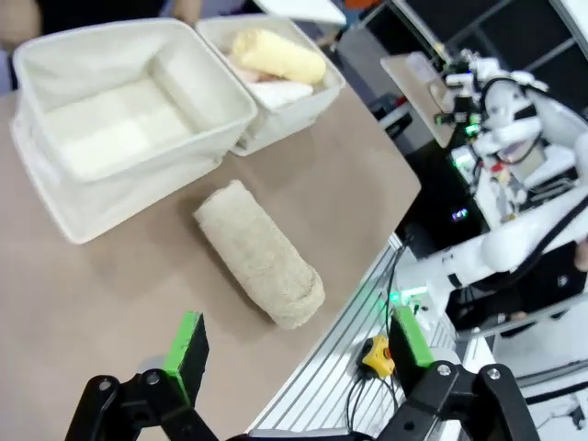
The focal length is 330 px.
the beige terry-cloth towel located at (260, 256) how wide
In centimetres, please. 8.7cm
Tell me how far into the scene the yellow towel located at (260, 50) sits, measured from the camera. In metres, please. 0.521m
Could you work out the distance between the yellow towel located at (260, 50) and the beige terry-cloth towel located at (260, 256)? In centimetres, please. 35.8cm
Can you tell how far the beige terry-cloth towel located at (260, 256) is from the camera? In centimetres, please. 42.0cm
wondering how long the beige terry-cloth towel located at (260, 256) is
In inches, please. 8.0in
